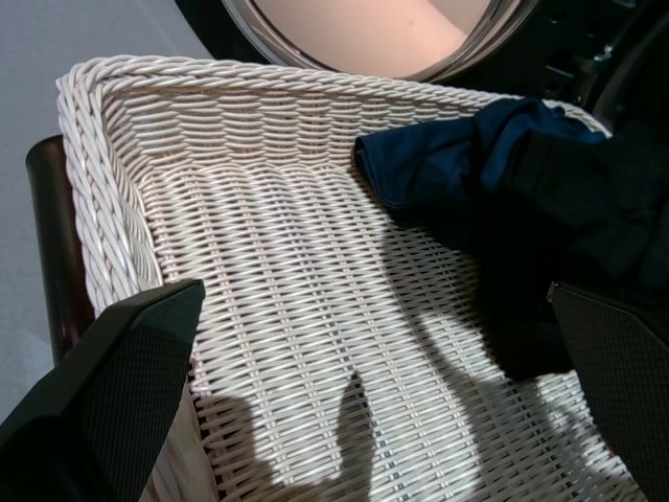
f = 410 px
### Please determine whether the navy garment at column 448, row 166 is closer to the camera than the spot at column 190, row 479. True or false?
false

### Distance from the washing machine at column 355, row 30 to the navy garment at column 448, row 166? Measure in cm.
17.1

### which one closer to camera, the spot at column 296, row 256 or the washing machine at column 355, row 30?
spot at column 296, row 256

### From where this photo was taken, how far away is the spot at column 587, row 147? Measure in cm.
30.4

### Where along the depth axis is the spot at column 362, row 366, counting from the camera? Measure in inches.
9.1

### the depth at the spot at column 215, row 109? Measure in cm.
24.0

